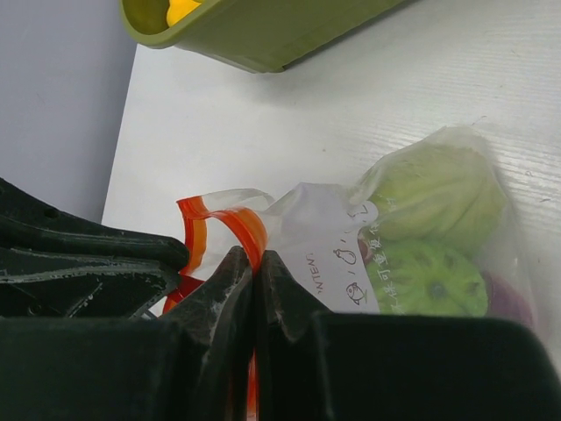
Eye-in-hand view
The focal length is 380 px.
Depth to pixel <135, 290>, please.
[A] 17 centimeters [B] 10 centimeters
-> [A] 17 centimeters
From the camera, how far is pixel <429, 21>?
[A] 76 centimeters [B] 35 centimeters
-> [B] 35 centimeters
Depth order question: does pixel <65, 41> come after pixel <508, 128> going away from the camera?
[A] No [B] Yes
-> [B] Yes
